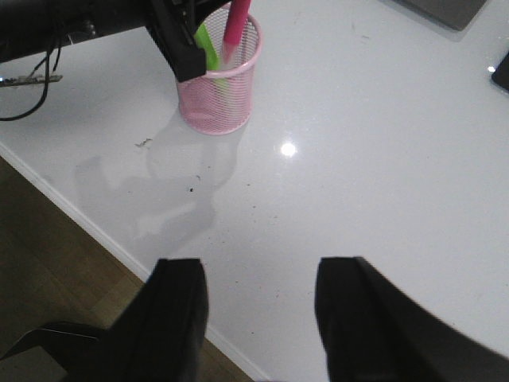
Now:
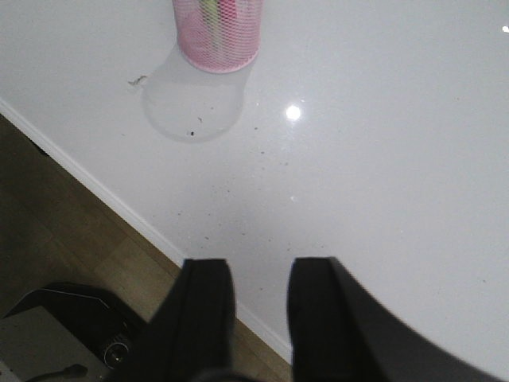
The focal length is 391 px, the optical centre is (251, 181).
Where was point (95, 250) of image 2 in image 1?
[94, 289]
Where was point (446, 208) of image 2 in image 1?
[419, 255]
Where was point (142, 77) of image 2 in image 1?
[148, 140]
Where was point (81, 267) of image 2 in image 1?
[79, 306]
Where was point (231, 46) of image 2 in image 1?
[226, 113]
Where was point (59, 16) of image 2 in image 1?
[73, 84]
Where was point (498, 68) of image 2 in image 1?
[463, 127]
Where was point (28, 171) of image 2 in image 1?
[30, 211]
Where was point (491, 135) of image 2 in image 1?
[458, 189]
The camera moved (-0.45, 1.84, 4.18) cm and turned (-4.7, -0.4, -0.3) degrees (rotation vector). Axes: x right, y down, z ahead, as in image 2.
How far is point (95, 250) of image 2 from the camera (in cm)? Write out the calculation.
Same point in image 1: (94, 289)
Lens distortion: small
Without the rotation = (94, 289) rotated by (4.7, 0.4, 0.3) degrees = (100, 254)
Shift in x = 100 − 95 = 5 px, too small to triangulate
Depth ≈ 108.6 cm
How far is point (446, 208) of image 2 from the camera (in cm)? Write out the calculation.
Same point in image 1: (419, 255)
Lens distortion: small
Without the rotation = (419, 255) rotated by (4.7, 0.4, 0.3) degrees = (420, 223)
Shift in x = 420 − 446 = -26 px
Pixels from centre = 420 − 251 = 169 px
Depth = (focal length × move right − pixels from centre × move ahead) / shift = (391 × (-0.45) − 169 × 4.18) / (-26) = (-175.95 − 706.42) / (-26) = -882.37 / (-26) = 33.9 cm
